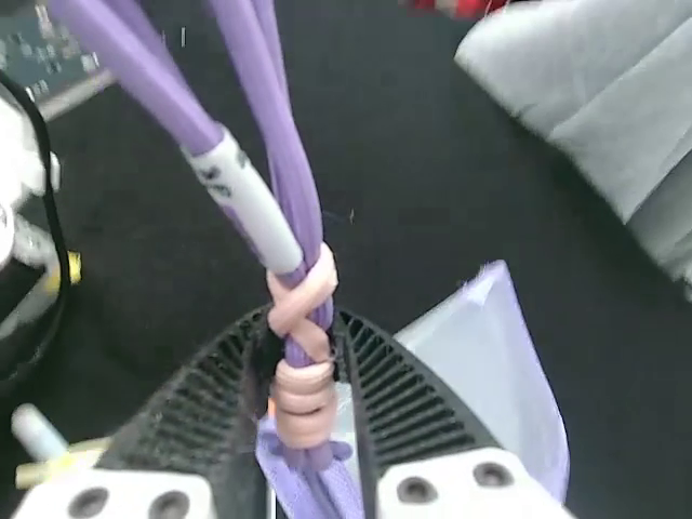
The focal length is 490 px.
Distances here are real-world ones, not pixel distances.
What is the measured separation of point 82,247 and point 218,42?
228mm

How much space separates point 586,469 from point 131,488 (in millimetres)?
326

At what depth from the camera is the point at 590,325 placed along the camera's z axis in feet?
1.28

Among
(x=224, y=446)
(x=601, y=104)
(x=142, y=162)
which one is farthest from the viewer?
(x=601, y=104)

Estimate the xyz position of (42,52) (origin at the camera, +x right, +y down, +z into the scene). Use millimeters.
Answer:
(-227, -151, 353)

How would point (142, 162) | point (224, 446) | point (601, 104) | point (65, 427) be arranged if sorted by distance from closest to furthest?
1. point (224, 446)
2. point (65, 427)
3. point (142, 162)
4. point (601, 104)

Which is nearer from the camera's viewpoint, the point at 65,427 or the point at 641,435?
the point at 65,427

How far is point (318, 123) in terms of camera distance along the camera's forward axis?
1.338 feet

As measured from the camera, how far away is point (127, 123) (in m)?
0.34

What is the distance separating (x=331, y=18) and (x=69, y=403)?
0.42 meters

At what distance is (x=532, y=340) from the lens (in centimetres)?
36.4

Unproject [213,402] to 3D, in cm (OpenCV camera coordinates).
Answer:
(-2.7, 2.7, 9.3)

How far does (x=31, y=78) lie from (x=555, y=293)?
0.42 m

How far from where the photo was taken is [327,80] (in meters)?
0.44

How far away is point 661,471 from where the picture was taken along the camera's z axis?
34.0 cm

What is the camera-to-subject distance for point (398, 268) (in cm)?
35.7

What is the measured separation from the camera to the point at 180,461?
81 millimetres

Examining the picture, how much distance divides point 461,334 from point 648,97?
28.3 centimetres

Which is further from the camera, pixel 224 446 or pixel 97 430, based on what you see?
pixel 97 430

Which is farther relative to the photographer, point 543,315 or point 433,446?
point 543,315

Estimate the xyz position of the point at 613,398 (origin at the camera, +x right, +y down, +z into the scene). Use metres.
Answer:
(0.189, 0.102, 0.360)

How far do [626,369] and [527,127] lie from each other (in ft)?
0.84

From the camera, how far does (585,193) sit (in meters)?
0.48
